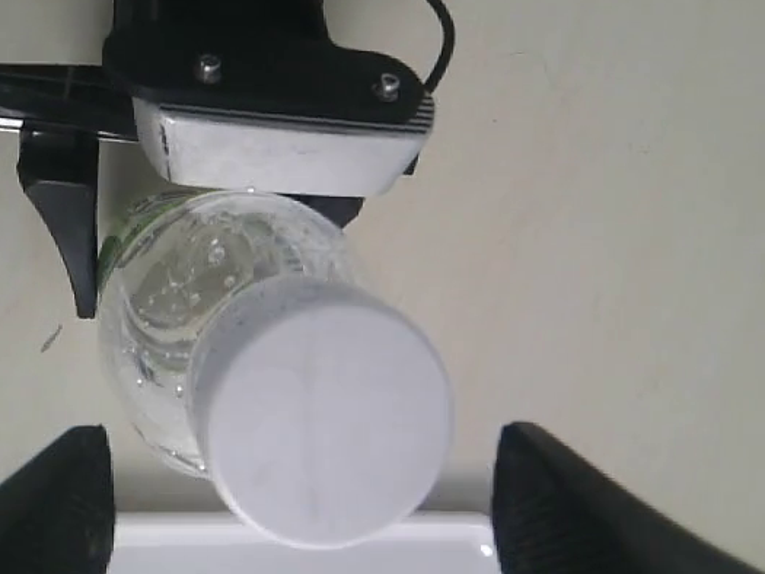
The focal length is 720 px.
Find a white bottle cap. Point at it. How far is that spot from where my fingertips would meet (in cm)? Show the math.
Where the fingertips would meet: pixel (306, 479), depth ≈ 12.0 cm
White bottle cap: pixel (321, 396), depth ≈ 10.8 cm
Ahead = object depth - fingertip depth = 10.8 - 12.0 = -1.2 cm
Right of the fingertips ≈ 0.2 cm
Down from the fingertips ≈ -1.6 cm
Distance = √(ahead² + right² + down²) = √((-1.2)² + 0.2² + (-1.6)²) = 2.0 cm
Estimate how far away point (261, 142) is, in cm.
17.8
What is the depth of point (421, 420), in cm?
11.3
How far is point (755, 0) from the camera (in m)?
0.428
